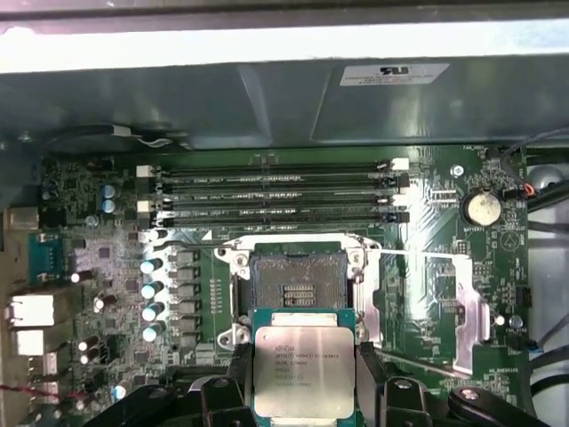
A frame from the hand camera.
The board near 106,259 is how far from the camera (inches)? Roughly 8.8 in.
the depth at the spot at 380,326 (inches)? Maybe 8.7 in.
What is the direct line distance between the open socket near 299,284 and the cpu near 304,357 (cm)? Best guess: 7.0 cm.
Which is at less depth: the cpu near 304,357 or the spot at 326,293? The cpu near 304,357, by the look of it.
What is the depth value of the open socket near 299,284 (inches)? I'd estimate 8.6 in.
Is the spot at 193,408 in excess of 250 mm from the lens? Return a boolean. false
